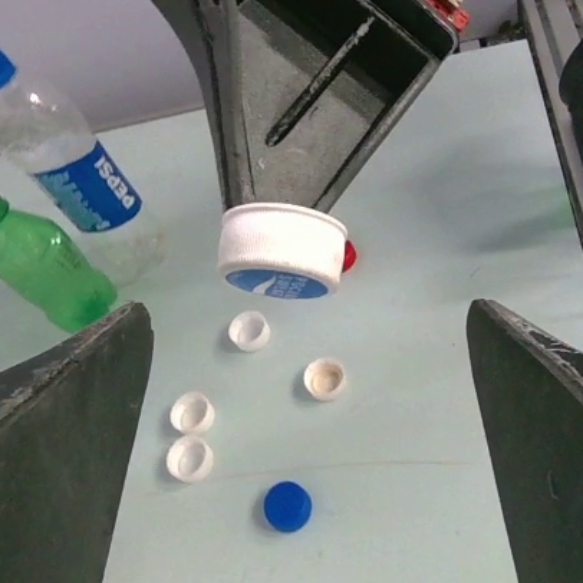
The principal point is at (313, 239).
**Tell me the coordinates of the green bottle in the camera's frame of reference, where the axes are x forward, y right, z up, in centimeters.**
48.5, -21.8, -1.5

